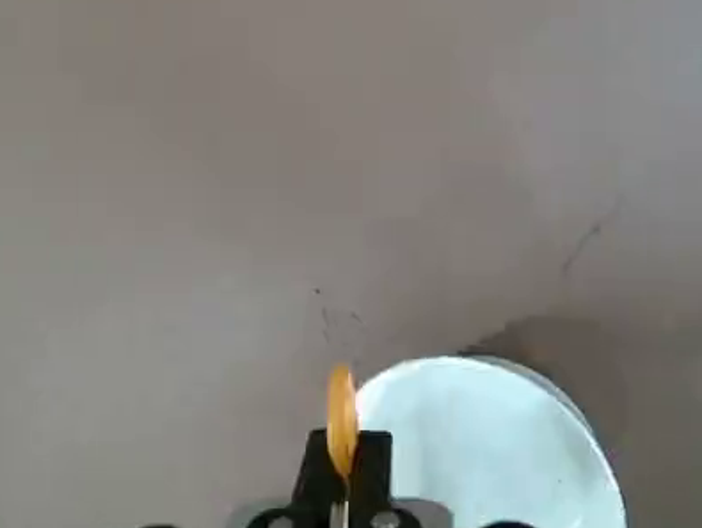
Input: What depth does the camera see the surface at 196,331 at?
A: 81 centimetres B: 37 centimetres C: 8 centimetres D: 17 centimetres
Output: B: 37 centimetres
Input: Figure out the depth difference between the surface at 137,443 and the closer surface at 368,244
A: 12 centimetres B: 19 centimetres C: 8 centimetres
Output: C: 8 centimetres
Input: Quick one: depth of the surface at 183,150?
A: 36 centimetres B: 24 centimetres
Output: A: 36 centimetres
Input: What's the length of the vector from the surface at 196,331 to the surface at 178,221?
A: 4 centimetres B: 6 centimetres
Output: B: 6 centimetres
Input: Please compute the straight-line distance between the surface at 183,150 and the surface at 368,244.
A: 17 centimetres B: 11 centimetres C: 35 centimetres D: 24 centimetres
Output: B: 11 centimetres
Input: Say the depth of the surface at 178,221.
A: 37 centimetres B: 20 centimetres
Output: A: 37 centimetres
